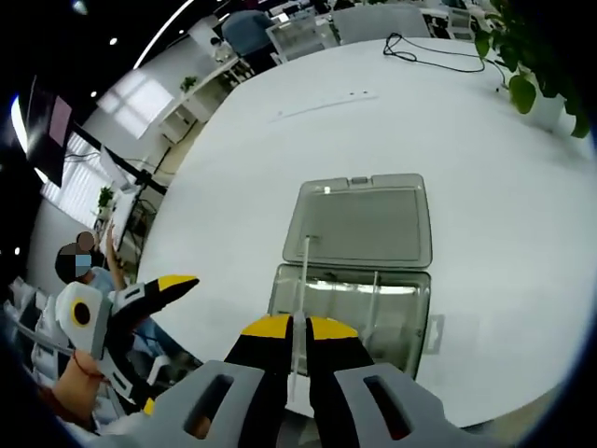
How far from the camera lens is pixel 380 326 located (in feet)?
0.592

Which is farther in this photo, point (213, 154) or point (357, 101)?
point (213, 154)

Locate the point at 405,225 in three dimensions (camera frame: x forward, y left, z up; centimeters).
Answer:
(19.2, -11.5, 0.3)

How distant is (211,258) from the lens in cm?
34.5

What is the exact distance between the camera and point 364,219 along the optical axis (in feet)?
0.715

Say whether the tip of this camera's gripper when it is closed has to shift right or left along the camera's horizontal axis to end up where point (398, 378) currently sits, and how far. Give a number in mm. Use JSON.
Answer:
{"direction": "right", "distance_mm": 29}

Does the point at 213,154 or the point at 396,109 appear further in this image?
the point at 213,154

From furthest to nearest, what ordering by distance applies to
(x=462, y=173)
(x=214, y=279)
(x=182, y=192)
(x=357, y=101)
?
1. (x=182, y=192)
2. (x=357, y=101)
3. (x=214, y=279)
4. (x=462, y=173)

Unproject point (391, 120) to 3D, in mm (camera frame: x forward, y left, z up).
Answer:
(290, -166, 194)

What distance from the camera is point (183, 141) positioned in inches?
137.67

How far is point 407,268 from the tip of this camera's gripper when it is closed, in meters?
0.105

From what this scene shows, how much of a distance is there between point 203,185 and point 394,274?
49.1 centimetres

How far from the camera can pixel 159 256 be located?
0.458m

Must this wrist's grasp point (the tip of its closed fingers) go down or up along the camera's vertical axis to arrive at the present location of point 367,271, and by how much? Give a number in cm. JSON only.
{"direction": "up", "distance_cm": 2.1}

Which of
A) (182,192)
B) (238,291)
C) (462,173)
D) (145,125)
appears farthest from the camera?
(145,125)

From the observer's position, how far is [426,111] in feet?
0.861

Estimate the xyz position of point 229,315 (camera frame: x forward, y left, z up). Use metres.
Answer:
(0.275, 0.110, -0.135)

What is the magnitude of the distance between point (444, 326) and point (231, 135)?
0.661 metres

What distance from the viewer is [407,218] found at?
19.4 centimetres

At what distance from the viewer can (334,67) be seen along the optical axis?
0.488 m

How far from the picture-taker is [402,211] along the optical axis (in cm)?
20.0

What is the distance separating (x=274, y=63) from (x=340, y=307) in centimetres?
228.7

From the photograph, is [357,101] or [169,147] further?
[169,147]

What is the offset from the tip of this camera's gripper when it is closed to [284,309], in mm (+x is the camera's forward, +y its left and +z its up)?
(91, 22, -32)

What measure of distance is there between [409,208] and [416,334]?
0.453 feet

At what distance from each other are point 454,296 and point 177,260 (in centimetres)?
51.8

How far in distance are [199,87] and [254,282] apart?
12.424ft
